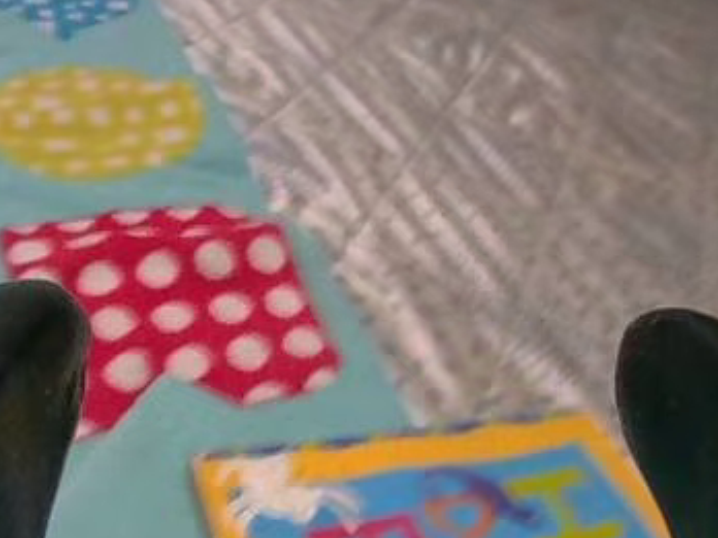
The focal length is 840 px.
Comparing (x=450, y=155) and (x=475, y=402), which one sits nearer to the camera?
(x=475, y=402)

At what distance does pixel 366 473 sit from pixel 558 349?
138 mm

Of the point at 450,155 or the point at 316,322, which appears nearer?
the point at 316,322

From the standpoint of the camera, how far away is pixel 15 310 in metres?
0.086

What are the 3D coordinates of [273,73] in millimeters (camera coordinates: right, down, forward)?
(-58, -131, 559)

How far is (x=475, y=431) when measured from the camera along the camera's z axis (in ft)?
1.089

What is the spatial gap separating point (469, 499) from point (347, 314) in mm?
111

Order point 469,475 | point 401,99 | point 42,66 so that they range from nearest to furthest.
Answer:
point 469,475
point 42,66
point 401,99

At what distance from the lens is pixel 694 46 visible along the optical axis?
825mm

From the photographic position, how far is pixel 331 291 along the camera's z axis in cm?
38.9

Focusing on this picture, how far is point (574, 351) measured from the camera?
39.9 cm

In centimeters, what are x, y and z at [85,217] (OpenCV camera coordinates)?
(-12.7, -2.4, 38.2)

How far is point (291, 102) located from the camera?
1.749 ft

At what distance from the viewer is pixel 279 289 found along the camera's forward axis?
0.376 metres

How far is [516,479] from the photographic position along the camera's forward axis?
31.6 centimetres

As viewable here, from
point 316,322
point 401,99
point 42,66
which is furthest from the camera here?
point 401,99

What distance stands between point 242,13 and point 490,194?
0.257 meters

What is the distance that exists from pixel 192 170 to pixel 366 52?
23.6cm

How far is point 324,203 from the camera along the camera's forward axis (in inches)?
17.66

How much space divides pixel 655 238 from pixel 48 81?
1.197ft

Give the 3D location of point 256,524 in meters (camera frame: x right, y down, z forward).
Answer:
(-0.033, 0.083, 0.267)

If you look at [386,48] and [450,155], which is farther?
[386,48]

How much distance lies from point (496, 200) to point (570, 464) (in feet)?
0.658
